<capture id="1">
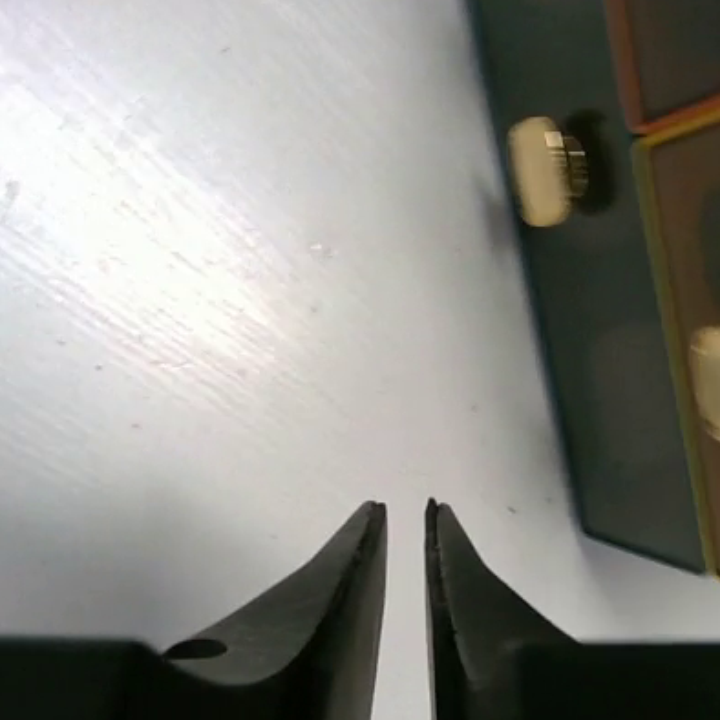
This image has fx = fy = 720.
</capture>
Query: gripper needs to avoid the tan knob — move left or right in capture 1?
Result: left
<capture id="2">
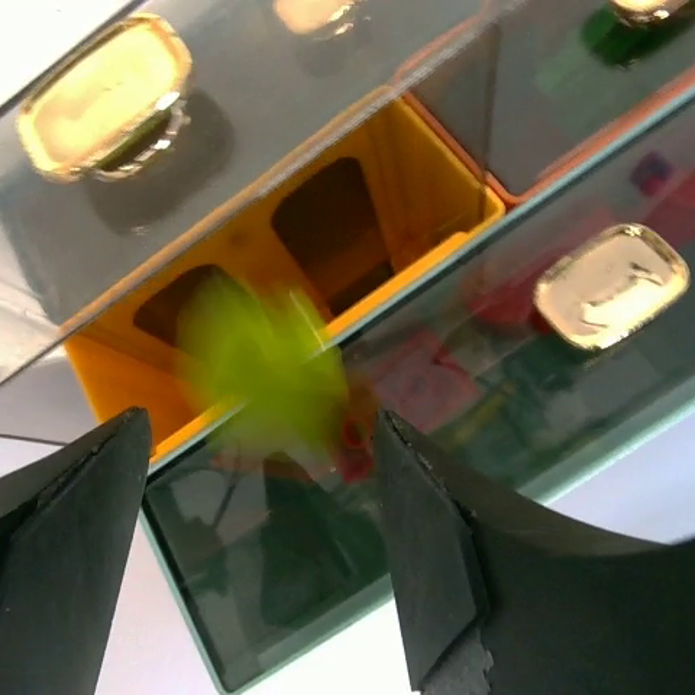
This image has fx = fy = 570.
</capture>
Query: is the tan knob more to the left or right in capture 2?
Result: left
